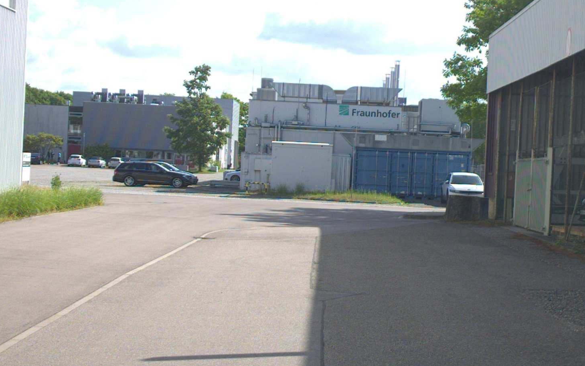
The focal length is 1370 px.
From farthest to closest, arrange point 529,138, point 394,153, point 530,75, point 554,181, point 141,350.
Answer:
point 394,153 → point 529,138 → point 530,75 → point 554,181 → point 141,350

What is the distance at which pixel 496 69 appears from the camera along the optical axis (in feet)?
160

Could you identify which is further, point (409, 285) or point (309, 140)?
point (309, 140)

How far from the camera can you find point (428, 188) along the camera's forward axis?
7064 cm

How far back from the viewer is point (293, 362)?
35.9 ft

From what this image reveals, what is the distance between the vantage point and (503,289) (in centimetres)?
1784

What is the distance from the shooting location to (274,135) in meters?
76.7

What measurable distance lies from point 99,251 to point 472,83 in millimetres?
31379

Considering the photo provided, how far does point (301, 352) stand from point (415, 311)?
12.5ft

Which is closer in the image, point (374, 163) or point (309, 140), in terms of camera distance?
point (374, 163)

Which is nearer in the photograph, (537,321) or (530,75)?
(537,321)

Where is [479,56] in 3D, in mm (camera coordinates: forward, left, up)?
(52225, -7137, 4771)

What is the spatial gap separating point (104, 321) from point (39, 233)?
13286mm

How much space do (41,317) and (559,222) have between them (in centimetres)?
2006

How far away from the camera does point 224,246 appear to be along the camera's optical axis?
2644cm

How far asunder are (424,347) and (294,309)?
3162 mm

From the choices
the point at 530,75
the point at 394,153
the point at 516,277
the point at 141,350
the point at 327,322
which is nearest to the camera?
the point at 141,350

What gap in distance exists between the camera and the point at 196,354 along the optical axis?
37.5 ft

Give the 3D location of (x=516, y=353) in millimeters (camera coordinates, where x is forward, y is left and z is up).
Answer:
(11678, -1911, -1443)

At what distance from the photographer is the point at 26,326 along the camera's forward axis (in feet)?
43.2

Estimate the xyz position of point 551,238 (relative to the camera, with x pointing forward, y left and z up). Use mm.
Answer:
(30162, -5694, -1226)

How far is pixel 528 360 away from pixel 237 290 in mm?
6200

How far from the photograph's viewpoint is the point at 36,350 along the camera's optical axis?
38.4 ft
